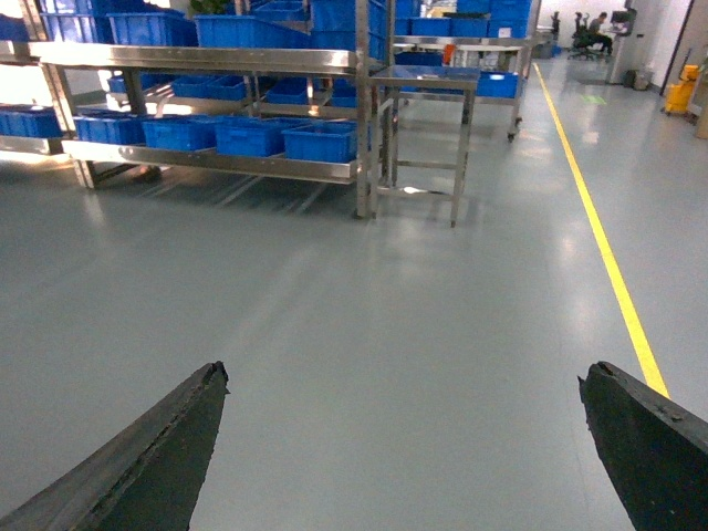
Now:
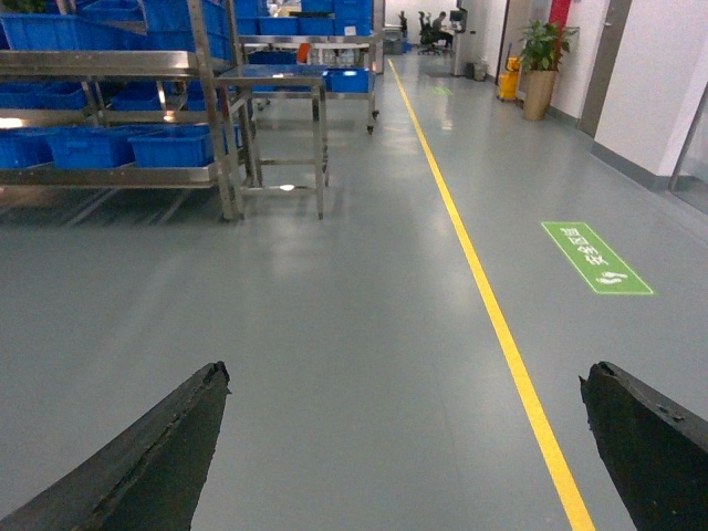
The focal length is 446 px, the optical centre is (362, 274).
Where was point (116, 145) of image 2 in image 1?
[270, 136]
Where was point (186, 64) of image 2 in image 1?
[346, 63]
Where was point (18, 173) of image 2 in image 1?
[187, 155]
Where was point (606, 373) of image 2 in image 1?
on the gripper
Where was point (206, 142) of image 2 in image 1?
[351, 139]
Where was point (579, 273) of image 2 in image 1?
out of view
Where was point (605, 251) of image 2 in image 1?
out of view
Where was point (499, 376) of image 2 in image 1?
hidden
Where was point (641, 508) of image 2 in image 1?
on the gripper
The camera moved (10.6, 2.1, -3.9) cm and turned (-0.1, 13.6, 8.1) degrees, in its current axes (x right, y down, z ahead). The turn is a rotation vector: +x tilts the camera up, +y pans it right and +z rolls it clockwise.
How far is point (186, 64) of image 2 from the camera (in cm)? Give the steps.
Match in image 1: (346, 63)
Lens distortion: small
Without the rotation = (346, 63) rotated by (0.1, -13.6, -8.1) degrees = (206, 65)
Disparity in x = 206 - 186 = 20 px
Pixels from centre = 206 - 362 = -156 px
Depth = (focal length · move right - pixels from centre · move ahead) / disparity = (446 · 10.6 - (-156) · (-3.9)) / 20 = (4727.6 - 608.4) / 20 = 4119.2 / 20 = 206.0 cm
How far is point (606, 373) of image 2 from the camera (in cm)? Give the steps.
Match in image 1: it moves with the camera, so can't triangulate
Estimated depth ≈ 9.4 cm
